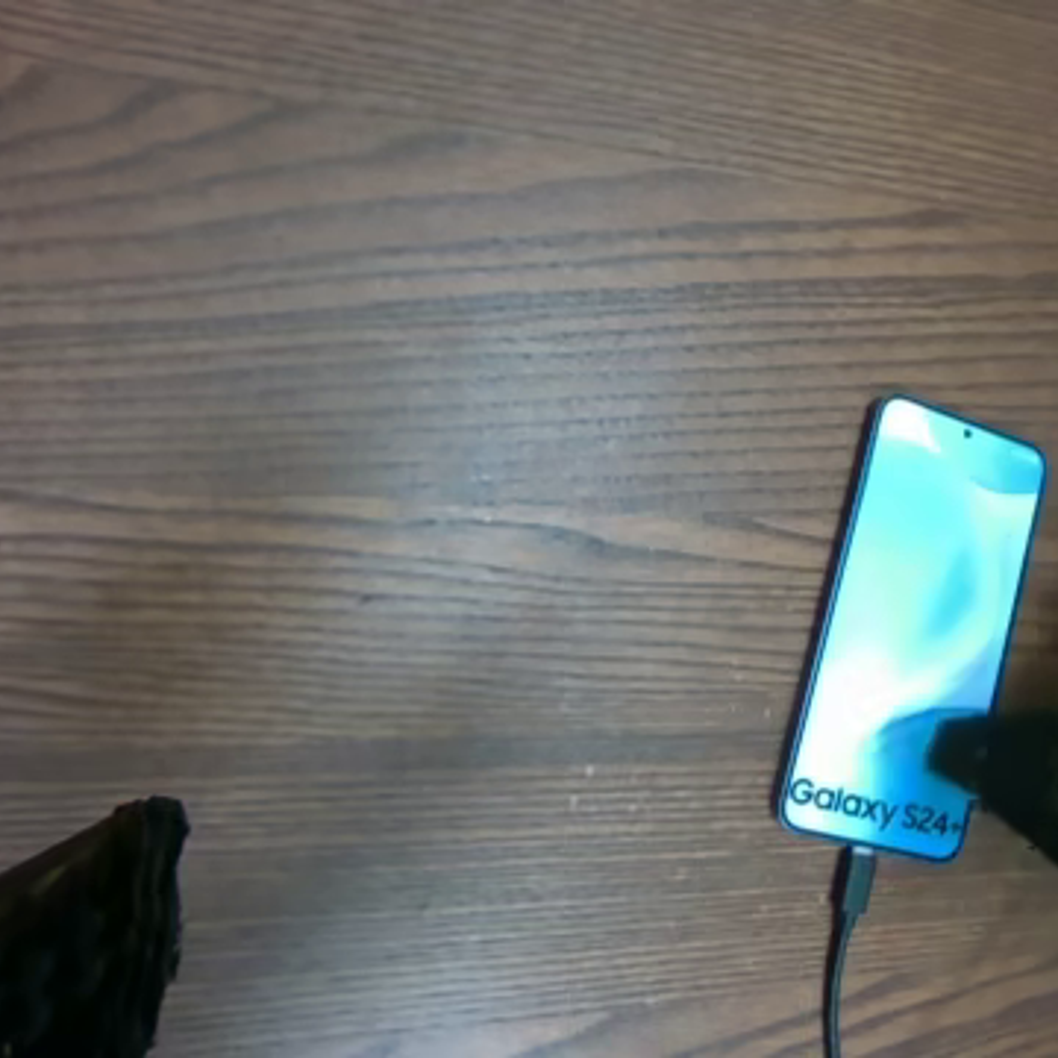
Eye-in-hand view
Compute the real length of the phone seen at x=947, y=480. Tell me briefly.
6.1 inches or so.
